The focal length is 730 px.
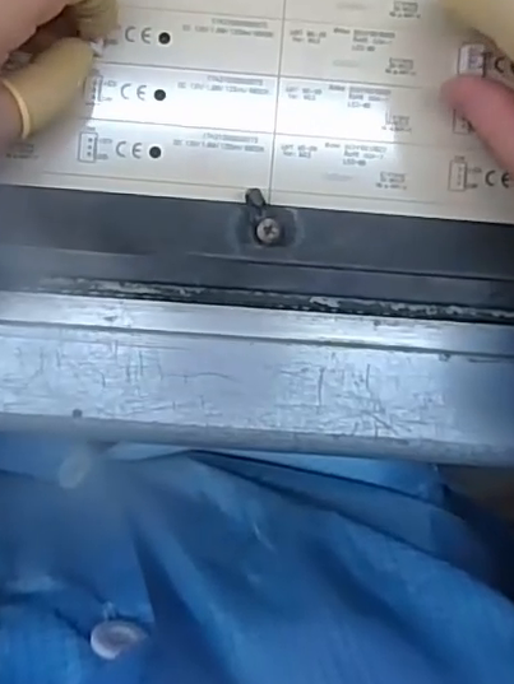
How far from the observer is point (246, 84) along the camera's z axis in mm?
245

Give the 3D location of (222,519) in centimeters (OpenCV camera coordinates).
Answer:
(-1.6, 7.5, 34.5)

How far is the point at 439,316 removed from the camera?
26.9cm

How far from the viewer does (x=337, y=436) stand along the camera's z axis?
26.2 centimetres

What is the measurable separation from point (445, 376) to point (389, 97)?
0.098 meters

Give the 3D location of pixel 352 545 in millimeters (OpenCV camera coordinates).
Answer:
(39, 82, 336)

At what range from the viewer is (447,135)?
0.256m

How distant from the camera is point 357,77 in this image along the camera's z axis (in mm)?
248

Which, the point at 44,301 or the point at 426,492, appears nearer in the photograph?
the point at 44,301

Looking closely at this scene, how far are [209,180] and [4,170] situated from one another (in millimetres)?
72

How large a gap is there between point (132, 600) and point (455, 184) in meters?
0.194

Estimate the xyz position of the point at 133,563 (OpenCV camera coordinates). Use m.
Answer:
(-0.051, 0.086, 0.315)

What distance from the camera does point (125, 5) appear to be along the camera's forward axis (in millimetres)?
235

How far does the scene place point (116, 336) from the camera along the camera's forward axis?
248 mm

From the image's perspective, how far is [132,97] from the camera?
0.795 ft

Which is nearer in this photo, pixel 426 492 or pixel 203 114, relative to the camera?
pixel 203 114

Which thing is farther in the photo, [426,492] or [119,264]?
[426,492]

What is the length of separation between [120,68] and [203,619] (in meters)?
0.199

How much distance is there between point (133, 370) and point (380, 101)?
0.416 feet

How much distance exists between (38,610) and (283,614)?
0.089 meters

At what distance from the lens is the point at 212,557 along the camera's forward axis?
0.319 metres
